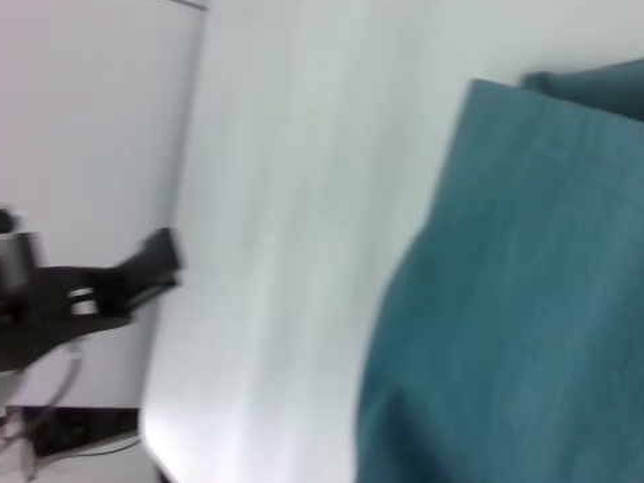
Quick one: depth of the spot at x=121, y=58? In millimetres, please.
751 mm
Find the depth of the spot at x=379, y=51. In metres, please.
0.481 m
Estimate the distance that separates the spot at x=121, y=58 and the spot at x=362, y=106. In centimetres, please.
34.3 cm
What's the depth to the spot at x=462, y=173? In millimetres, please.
386 mm
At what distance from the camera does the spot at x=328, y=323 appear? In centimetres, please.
49.9 cm
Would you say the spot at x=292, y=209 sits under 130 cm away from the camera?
yep
